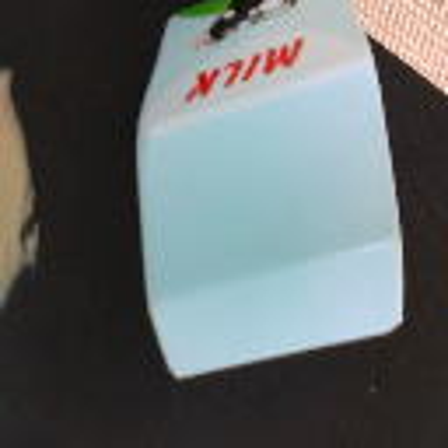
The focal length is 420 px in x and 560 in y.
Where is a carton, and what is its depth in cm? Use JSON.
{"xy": [264, 201], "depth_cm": 7.9}
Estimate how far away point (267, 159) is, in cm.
7.8
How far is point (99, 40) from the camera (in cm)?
12.8
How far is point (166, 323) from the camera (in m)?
0.084
